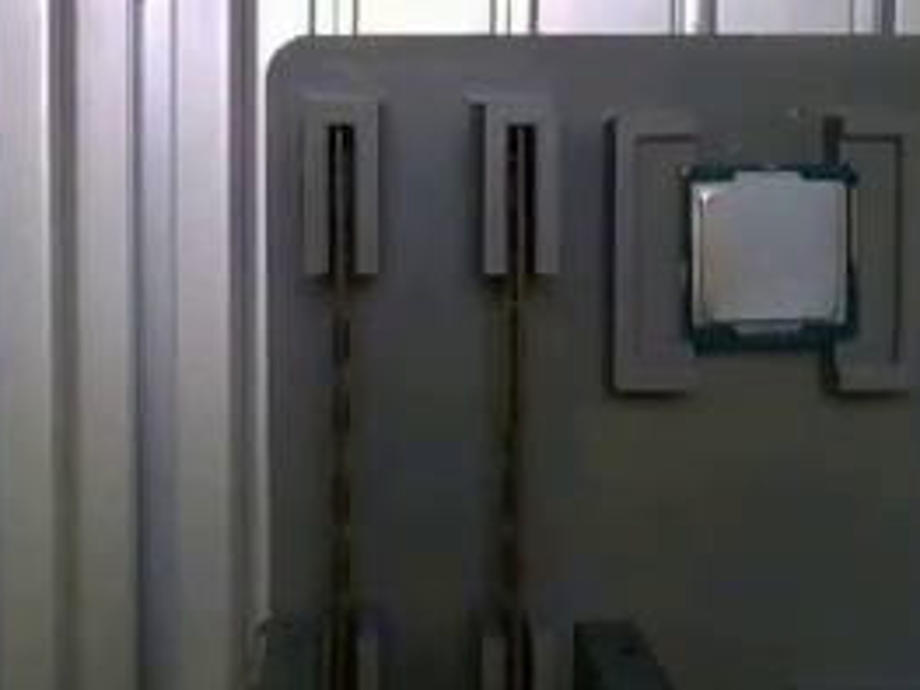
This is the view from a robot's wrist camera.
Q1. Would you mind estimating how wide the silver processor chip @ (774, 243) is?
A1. around 0.033 m

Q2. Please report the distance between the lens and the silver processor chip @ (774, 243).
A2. around 0.284 m

